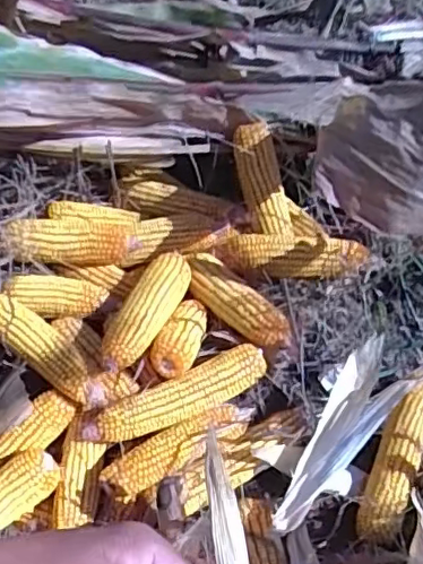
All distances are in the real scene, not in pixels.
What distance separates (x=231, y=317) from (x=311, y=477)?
21.0 cm

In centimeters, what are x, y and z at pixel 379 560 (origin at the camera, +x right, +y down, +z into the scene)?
(17.5, 28.8, 64.8)

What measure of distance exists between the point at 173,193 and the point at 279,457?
0.392 meters

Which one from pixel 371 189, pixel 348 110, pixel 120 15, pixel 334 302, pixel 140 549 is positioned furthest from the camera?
pixel 120 15

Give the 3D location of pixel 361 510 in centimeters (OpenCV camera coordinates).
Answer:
(17.4, 26.4, 73.1)

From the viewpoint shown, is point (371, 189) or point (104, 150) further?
point (104, 150)

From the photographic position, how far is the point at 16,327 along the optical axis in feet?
2.429

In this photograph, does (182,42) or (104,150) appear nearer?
(104,150)

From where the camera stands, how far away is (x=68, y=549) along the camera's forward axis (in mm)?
209

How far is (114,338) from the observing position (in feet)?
2.289

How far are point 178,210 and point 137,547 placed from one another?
692mm

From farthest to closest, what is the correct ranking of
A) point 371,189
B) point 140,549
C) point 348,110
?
point 348,110 → point 371,189 → point 140,549

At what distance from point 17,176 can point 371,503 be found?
59.5 centimetres

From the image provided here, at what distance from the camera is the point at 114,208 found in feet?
2.974

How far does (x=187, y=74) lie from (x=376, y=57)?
0.266 meters

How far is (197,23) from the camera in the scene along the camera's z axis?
0.934m

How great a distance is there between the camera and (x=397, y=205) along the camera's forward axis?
0.652 m

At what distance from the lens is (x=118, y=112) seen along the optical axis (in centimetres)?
82.2

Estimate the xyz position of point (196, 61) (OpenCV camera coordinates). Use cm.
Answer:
(-2.4, -30.5, 99.6)

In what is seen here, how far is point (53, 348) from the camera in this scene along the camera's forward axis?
0.724 meters

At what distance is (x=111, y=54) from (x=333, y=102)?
1.038 feet

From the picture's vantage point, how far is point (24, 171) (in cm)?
85.6

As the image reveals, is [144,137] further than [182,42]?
No
